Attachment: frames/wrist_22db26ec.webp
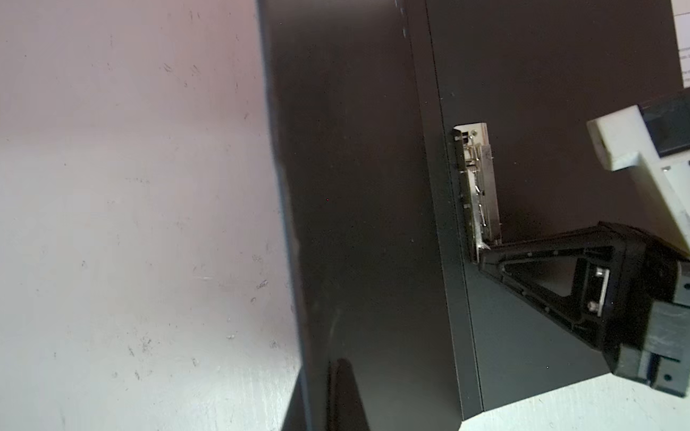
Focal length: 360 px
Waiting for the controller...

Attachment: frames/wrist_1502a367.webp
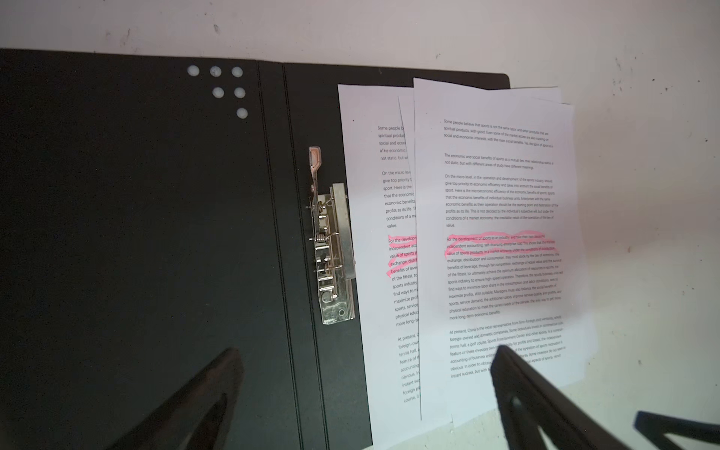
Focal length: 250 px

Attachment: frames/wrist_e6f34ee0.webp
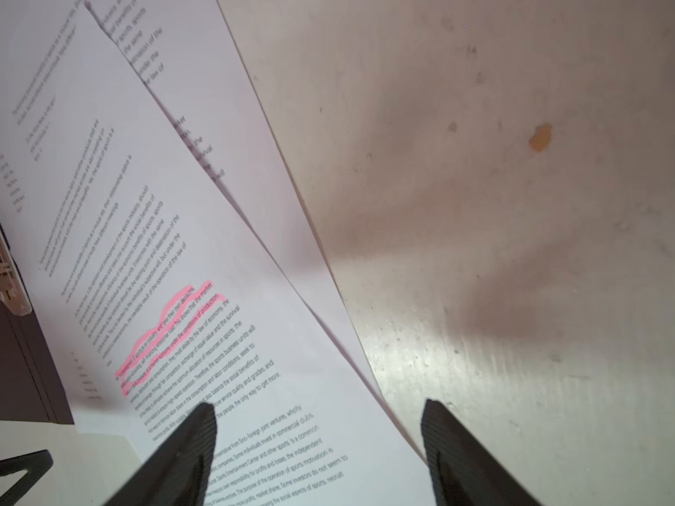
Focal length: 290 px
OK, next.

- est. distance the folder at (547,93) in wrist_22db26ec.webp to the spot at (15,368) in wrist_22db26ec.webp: 41.7 centimeters
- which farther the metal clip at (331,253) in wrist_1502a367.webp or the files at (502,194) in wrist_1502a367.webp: the files
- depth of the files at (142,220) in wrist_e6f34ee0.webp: 16.8 centimeters
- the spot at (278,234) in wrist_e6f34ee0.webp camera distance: 13.9 centimeters
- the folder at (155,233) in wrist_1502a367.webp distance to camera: 17.8 centimeters
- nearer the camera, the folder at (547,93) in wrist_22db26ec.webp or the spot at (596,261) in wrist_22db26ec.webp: the spot at (596,261) in wrist_22db26ec.webp
